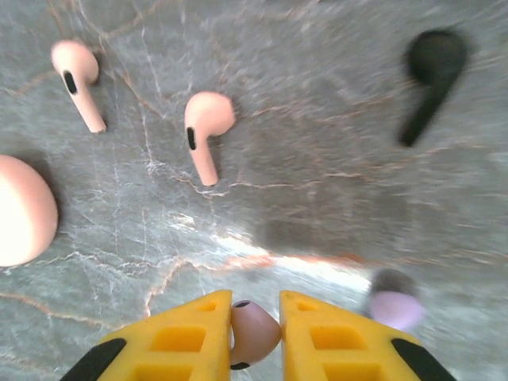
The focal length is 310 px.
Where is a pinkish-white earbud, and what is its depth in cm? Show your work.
Position in the image: (252, 333)
Opposite edges: (255, 362), (256, 304)
Span in the image = sqrt((256 - 255)^2 + (362 - 304)^2) = 58 px
True span ≈ 1.5 cm
Depth = focal length * true span / span in the image = 310 * 1.5 / 58 = 8.0 cm
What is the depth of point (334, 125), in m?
0.10
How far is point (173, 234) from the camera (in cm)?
12.8
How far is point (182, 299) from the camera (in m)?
0.14
